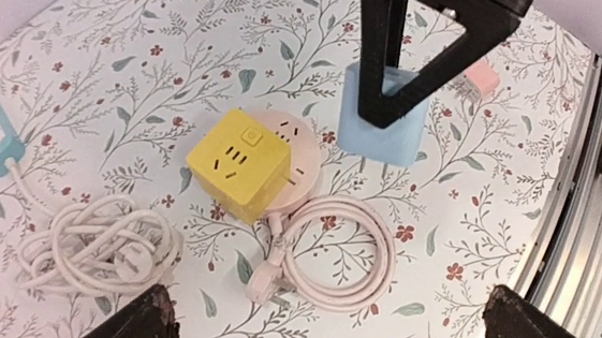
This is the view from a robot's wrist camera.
**How much do the fingers need to go left or right to get in line with the teal power strip at [11, 143] in cm?**
The side offset from the fingertips to the teal power strip at [11, 143] works out to 34.7 centimeters left.

**Tell me the sideways offset of the yellow cube plug at [239, 162] relative to the end effector. In cm, please.**
The off-center distance of the yellow cube plug at [239, 162] from the gripper centerline is 6.4 centimeters left.

**How far forward, along the gripper's axis, is the teal power strip at [11, 143] from the tips of the jaws in cm?**
Depth-wise, along the approach, the teal power strip at [11, 143] lies in front of the fingers by 19.5 centimeters.

**What distance along the pointing axis separates the jaws from the yellow cube plug at [239, 162] in cm?**
Moving straight along its axis, the tool tip reaches the level of the yellow cube plug at [239, 162] after 15.9 centimeters.

